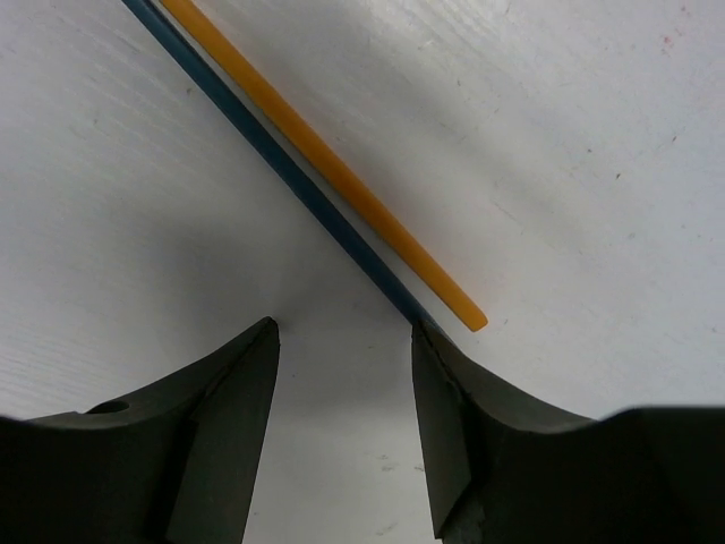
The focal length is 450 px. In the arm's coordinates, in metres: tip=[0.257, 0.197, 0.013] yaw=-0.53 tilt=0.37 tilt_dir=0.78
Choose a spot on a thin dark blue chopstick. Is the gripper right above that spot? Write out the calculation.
Thin dark blue chopstick: at (288, 176)
Spot straight below the gripper: (343, 322)
Offset right in the image ≈ -0.014 m
Offset up in the image ≈ 0.052 m
Image right, in the arm's axes = (cos(yaw), sin(yaw)) = (cos(-0.53), sin(-0.53)) = (0.863, -0.506)
Image up, in the arm's axes = (-sin(yaw), cos(yaw)) = (0.506, 0.863)
Move = offset right × image right + offset up × image up = -0.014 × (0.863, -0.506) + 0.052 × (0.506, 0.863) = (0.014, 0.052) m
Goal = tip + move = (0.257, 0.197) + (0.014, 0.052) = (0.271, 0.249) m
Distance to move = √(0.014² + 0.052²) = 0.054 m
Lined up (within 0.02 m)? 0.054 ≥ 0.02, so no
